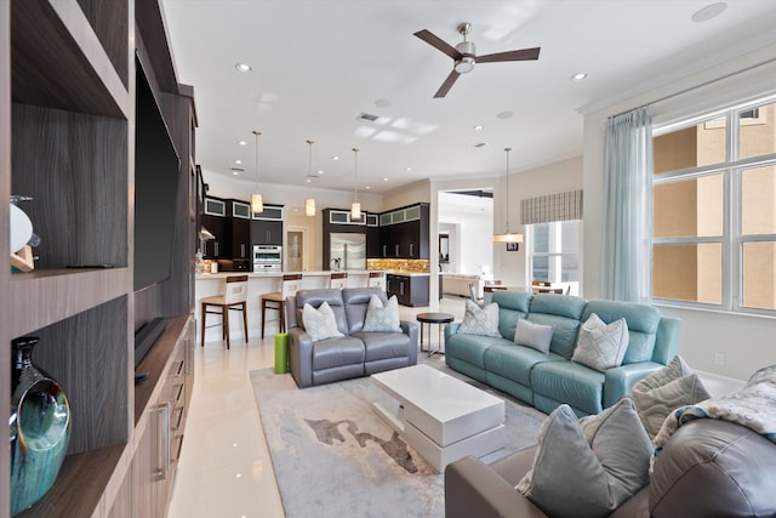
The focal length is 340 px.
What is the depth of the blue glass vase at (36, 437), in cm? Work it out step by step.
Opposite edges: (32, 335), (32, 507)
Actual span ≈ 32.6 cm
Span in pixels = 507 − 335 = 172 px
Distance from the camera = focal length × actual span ÷ span in pixels = 340 × 32.6 ÷ 172 = 64.4 cm
